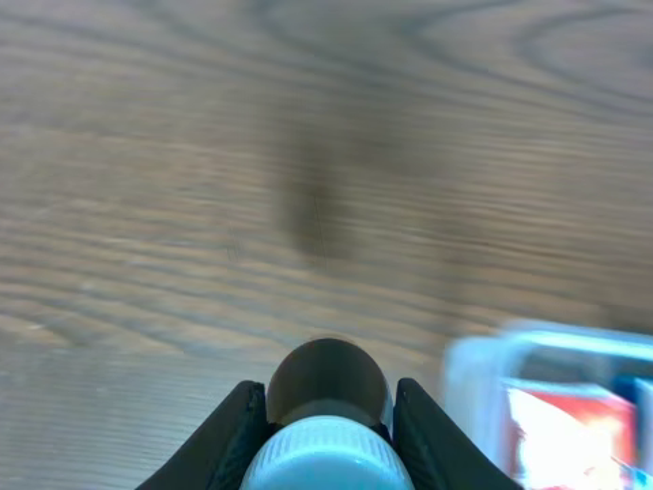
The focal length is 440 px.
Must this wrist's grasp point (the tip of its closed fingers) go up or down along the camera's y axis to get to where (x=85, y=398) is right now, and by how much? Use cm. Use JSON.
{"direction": "down", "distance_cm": 6.1}

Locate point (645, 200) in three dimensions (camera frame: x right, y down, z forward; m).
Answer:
(0.231, -0.032, 0.322)

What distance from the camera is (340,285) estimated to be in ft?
0.965

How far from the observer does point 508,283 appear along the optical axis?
0.994 feet

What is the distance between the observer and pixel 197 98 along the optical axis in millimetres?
309

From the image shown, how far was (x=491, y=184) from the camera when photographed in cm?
31.5

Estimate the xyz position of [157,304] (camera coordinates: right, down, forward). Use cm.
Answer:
(-10.9, 3.8, 28.2)

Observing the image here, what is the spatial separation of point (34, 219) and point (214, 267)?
12.3 cm

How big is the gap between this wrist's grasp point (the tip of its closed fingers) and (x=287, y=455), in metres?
0.025

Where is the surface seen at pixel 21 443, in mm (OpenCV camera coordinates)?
(-186, 120, 262)

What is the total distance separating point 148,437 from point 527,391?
22.7 centimetres

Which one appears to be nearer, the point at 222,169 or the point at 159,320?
the point at 159,320

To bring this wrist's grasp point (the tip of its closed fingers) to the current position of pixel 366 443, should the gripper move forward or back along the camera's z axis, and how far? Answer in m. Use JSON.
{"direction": "back", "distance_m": 0.021}

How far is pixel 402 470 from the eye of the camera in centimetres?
7.2

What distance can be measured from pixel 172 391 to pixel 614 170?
1.127 ft

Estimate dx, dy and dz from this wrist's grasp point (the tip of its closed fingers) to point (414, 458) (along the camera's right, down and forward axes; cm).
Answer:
(1.7, 0.1, -2.3)

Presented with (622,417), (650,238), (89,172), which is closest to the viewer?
(622,417)

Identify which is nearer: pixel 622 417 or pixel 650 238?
pixel 622 417

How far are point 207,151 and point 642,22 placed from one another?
35.2cm

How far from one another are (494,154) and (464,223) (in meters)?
0.057

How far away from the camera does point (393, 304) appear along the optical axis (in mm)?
295

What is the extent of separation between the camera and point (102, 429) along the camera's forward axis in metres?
0.267

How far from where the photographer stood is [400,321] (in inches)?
11.53

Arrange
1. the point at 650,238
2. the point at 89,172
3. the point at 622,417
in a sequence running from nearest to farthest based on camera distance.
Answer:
the point at 622,417 < the point at 89,172 < the point at 650,238

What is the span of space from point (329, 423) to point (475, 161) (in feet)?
0.902

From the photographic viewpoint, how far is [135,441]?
26.7 cm

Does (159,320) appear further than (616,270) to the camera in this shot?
No
